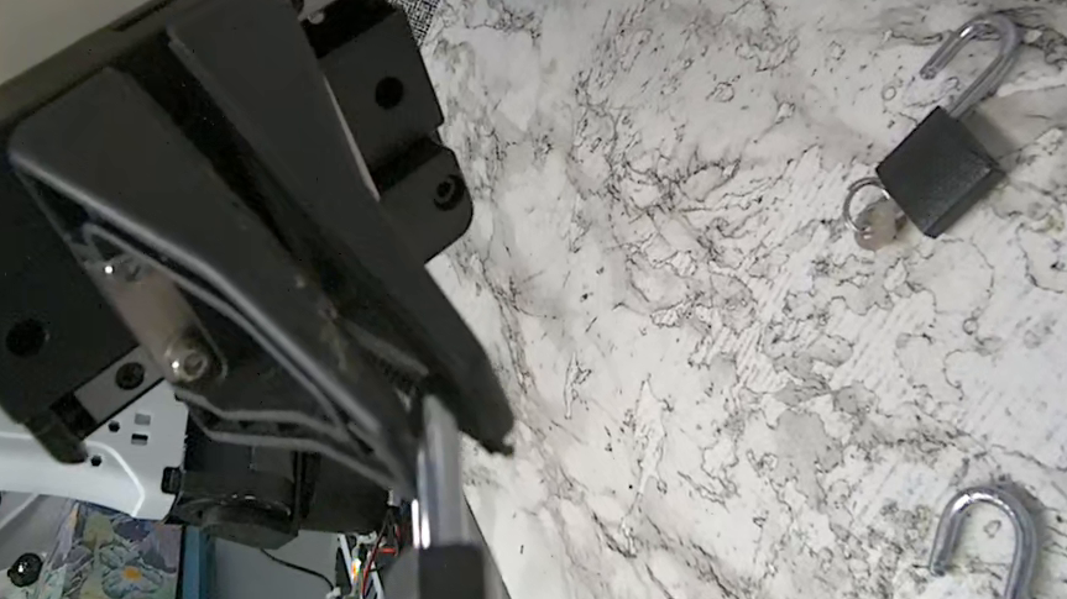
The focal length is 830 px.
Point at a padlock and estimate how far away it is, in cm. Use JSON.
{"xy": [942, 169], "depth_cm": 26.3}
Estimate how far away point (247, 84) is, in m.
0.125
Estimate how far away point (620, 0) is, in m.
0.461
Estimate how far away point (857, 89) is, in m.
0.313
